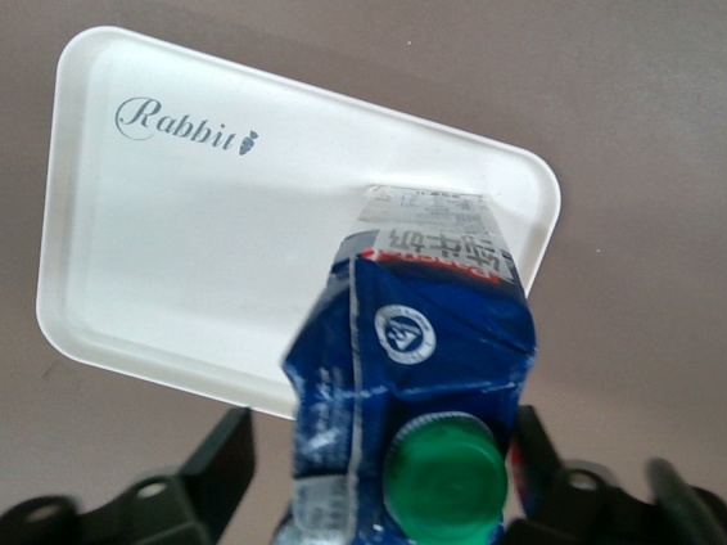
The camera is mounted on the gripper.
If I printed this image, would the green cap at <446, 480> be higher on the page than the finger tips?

No

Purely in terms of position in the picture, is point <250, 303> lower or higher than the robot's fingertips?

Higher

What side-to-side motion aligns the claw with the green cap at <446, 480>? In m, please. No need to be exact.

Right by 0.02 metres

